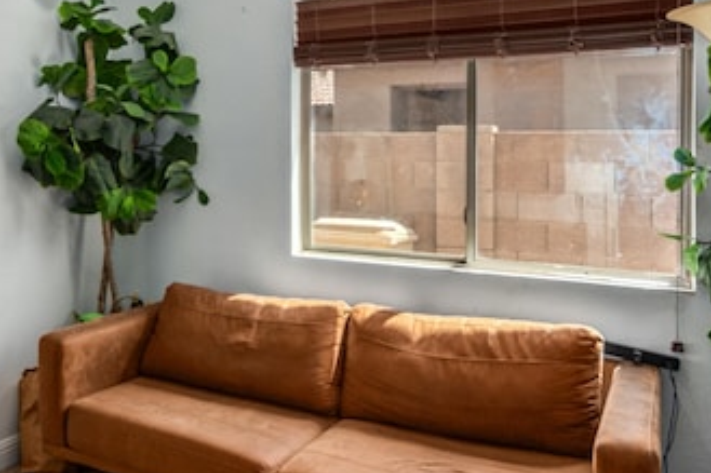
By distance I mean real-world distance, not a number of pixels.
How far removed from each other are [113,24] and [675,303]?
2.70 metres

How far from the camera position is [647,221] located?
2.85 m

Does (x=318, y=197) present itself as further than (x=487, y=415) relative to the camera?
Yes

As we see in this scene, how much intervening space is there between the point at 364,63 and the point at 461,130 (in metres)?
0.52

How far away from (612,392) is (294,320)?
1185mm

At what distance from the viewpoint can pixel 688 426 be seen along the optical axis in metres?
2.77

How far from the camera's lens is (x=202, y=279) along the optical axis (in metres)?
3.45

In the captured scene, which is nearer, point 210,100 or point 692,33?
point 692,33

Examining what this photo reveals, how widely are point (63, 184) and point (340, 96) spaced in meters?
1.36

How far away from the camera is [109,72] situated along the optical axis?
3.13 meters

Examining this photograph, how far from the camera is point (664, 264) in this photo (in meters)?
2.86

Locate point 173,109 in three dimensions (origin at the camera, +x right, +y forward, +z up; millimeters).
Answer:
(-895, 3197, 628)

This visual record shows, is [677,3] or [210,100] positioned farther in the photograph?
[210,100]

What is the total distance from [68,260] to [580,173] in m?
2.44

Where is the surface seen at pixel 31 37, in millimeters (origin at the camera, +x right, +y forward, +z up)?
(-1551, 2967, 949)

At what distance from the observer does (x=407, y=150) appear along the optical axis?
314 cm

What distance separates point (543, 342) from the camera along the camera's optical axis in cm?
262

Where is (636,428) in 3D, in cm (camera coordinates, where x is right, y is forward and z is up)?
(76, 212, -52)

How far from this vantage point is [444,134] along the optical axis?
3.07 metres

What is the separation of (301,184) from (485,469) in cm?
151

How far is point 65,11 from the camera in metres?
2.96
